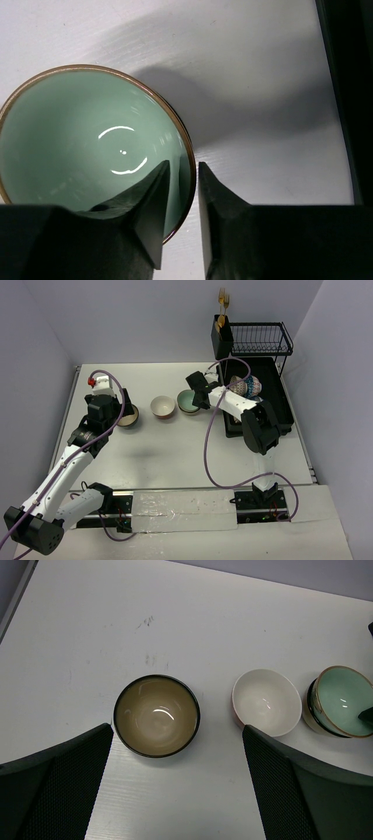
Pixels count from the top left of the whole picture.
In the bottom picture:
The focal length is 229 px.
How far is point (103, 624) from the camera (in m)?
0.441
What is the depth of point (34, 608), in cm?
43.6
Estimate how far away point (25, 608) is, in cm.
43.4
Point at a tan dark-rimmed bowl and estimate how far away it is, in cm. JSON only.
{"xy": [156, 715], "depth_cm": 37.8}
